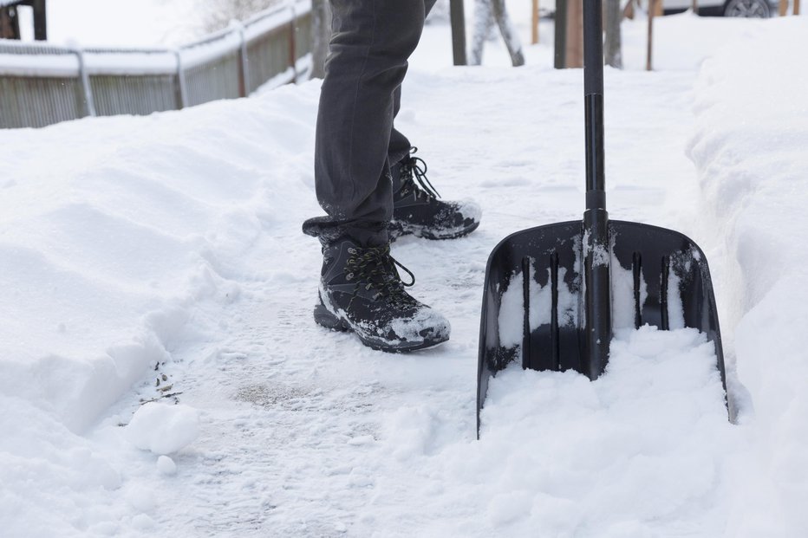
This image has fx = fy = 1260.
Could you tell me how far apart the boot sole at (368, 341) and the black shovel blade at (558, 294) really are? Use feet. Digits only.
1.4
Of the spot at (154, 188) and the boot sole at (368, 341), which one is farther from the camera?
spot at (154, 188)
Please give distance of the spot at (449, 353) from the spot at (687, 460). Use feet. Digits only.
2.1
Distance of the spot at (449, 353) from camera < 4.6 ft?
no
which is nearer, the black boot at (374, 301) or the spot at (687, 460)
spot at (687, 460)
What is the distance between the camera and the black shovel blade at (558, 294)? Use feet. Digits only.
7.5
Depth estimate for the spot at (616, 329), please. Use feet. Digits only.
7.3
